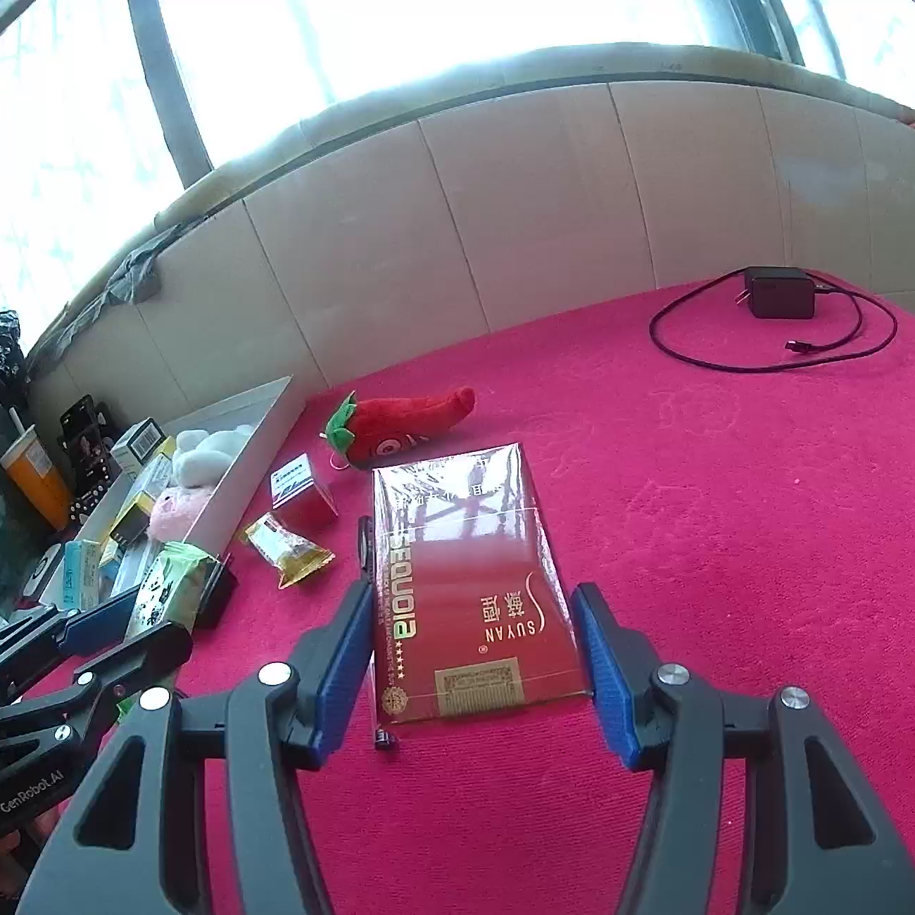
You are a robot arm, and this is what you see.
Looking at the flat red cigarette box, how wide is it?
approximately 4.9 cm
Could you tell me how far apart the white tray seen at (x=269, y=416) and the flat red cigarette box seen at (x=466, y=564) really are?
approximately 33.4 cm
